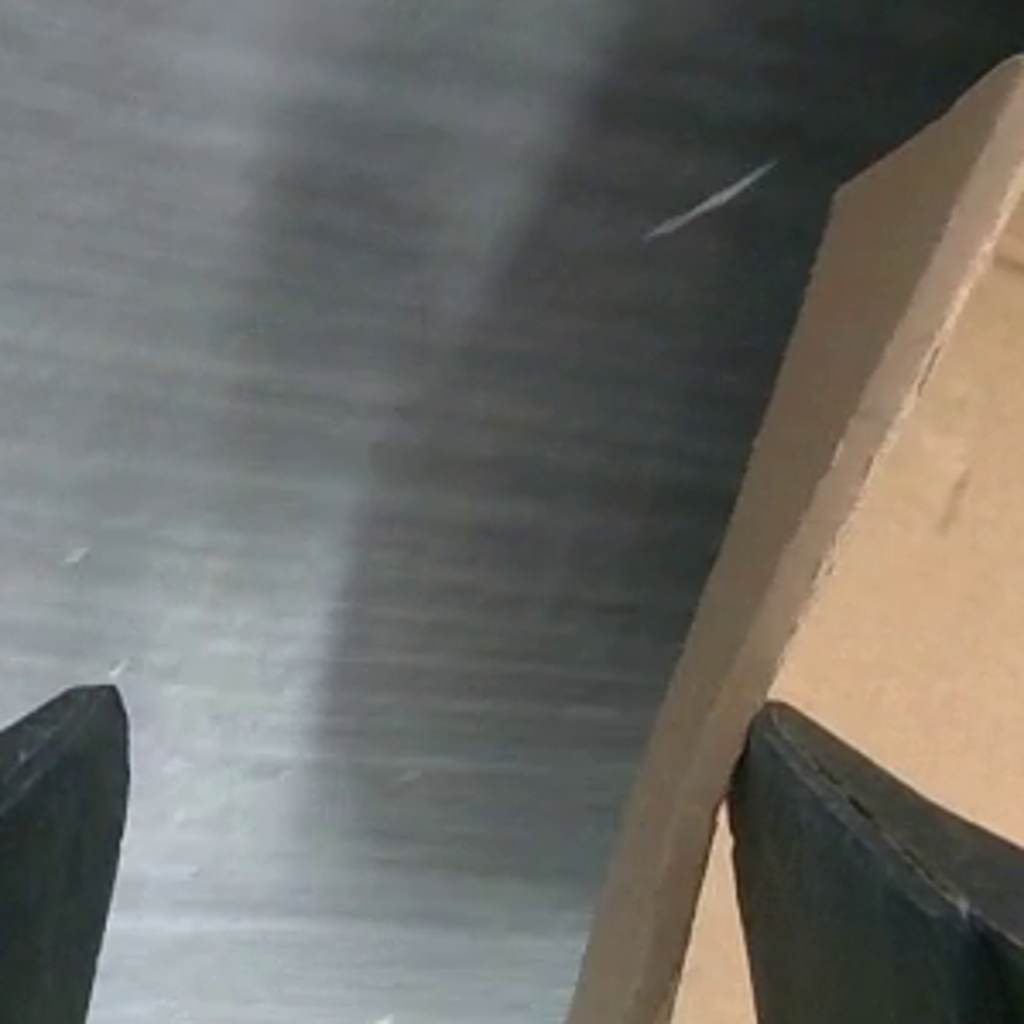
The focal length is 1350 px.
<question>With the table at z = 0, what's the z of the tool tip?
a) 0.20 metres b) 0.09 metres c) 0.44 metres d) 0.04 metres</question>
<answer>b</answer>
